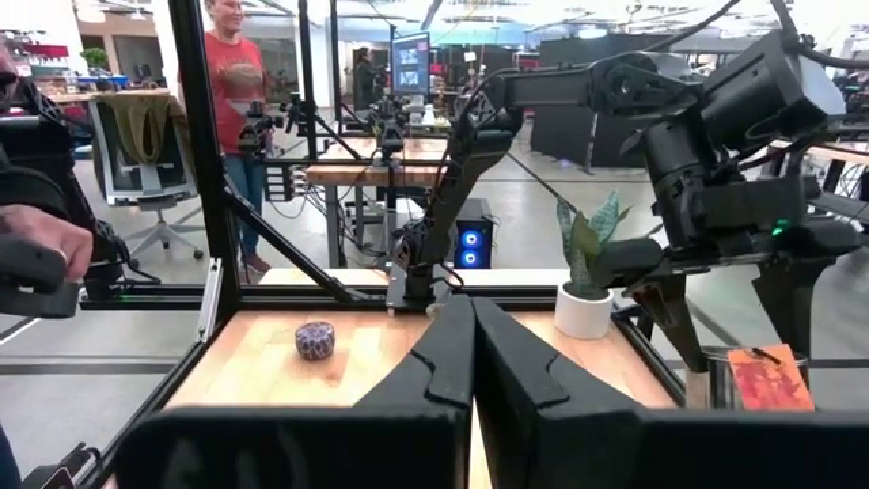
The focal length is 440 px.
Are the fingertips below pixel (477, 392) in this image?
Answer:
no
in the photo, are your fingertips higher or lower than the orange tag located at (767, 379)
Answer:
higher
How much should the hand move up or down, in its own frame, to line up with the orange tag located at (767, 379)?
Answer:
down: 5.1 inches
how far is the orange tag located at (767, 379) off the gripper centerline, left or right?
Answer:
right: 8.3 inches
